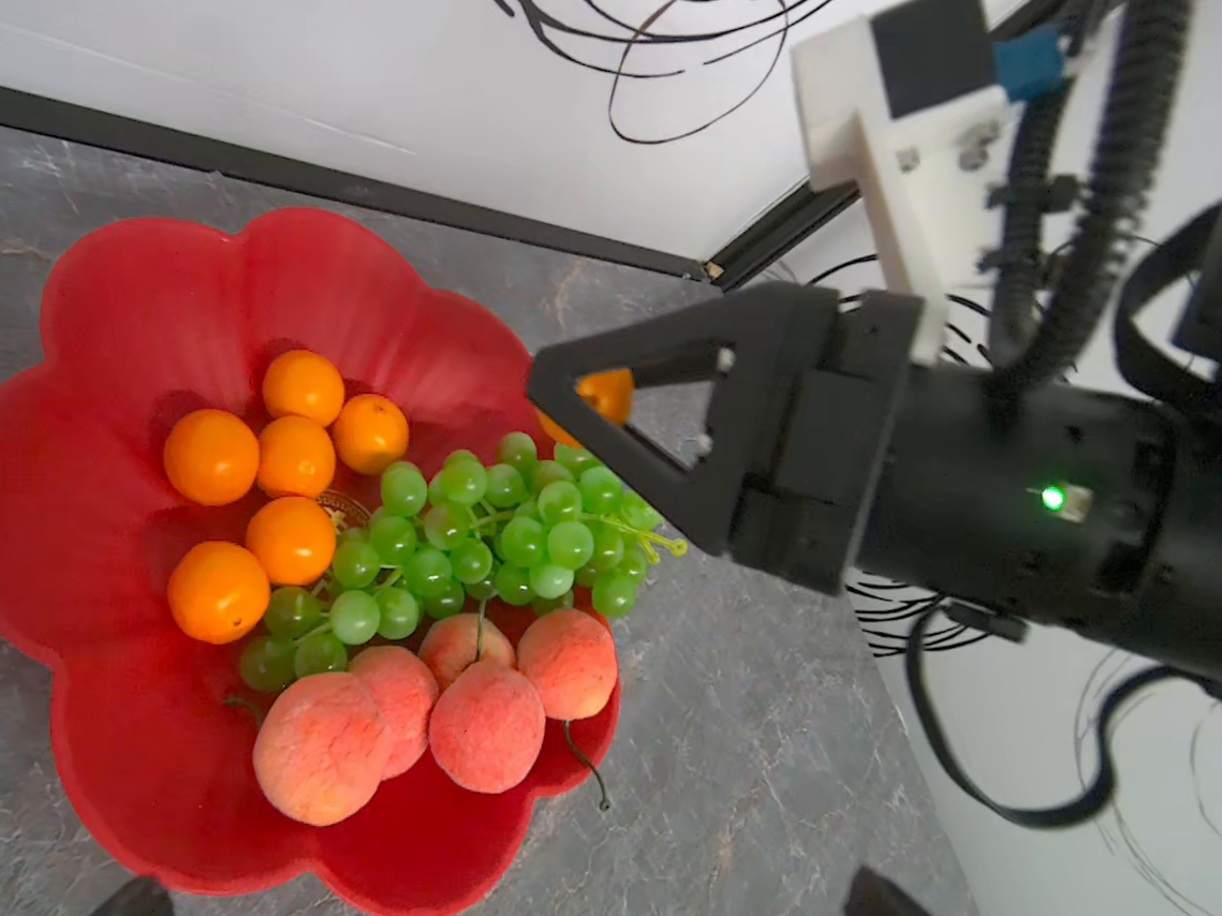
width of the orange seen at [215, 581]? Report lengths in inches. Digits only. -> 1.3
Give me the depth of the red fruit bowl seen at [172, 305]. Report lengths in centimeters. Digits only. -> 26.3
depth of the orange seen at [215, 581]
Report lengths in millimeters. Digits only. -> 243
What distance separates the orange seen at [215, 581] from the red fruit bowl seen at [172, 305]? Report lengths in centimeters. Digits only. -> 9.7
